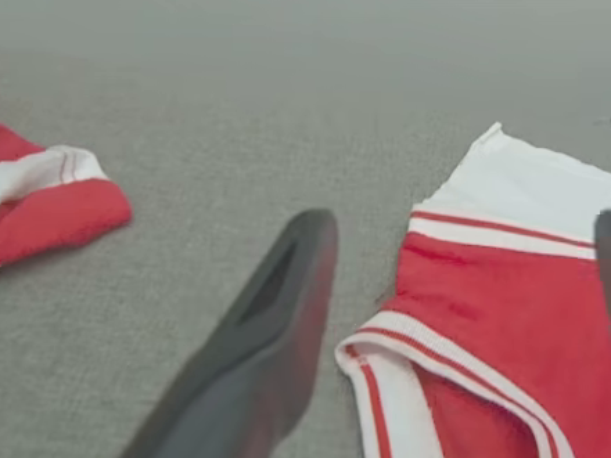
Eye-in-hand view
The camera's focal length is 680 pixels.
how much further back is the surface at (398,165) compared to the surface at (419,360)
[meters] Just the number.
0.129

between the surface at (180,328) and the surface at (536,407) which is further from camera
surface at (180,328)

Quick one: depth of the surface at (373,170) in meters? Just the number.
0.354

